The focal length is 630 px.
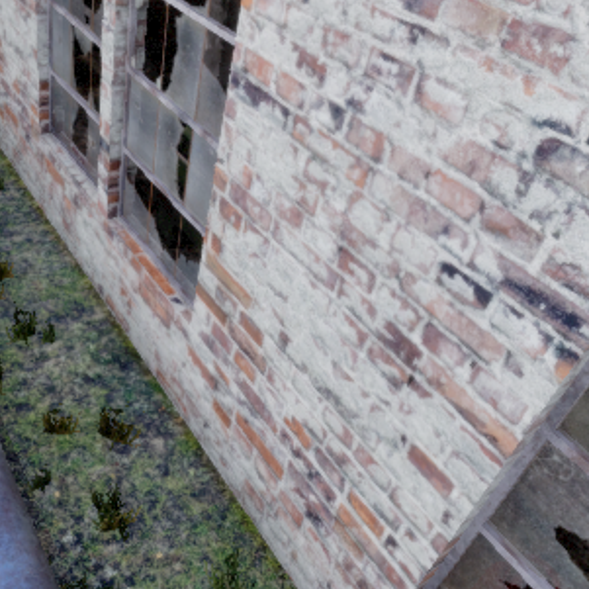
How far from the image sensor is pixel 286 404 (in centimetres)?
441

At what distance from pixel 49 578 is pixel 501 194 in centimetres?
307

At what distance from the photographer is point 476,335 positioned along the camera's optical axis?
9.86 ft

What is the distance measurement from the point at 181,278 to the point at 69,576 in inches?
103

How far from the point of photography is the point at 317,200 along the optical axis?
3604mm

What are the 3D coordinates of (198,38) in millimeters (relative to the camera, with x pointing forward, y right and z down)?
(14134, -2266, -5957)

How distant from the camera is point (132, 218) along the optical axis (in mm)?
6325

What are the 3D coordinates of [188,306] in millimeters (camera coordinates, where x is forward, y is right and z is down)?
(5486, -959, 98)

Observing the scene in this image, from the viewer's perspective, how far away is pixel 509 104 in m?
2.58

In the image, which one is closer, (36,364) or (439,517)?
(439,517)

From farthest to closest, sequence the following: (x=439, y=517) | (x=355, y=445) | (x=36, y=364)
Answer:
(x=36, y=364), (x=355, y=445), (x=439, y=517)

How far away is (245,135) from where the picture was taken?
3.98 meters

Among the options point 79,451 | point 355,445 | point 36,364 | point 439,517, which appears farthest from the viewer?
point 36,364

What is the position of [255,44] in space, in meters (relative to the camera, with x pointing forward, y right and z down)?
(3.67, -0.25, -1.49)

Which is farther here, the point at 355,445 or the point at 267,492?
the point at 267,492

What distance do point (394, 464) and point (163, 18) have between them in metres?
14.0

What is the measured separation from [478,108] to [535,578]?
227 cm

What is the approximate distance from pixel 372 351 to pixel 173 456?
2757 millimetres

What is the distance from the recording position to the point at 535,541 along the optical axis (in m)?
5.74

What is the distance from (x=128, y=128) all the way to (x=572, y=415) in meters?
5.42

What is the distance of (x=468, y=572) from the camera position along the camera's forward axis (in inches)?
211

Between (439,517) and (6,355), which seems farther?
(6,355)

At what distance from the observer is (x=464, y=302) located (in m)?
3.01
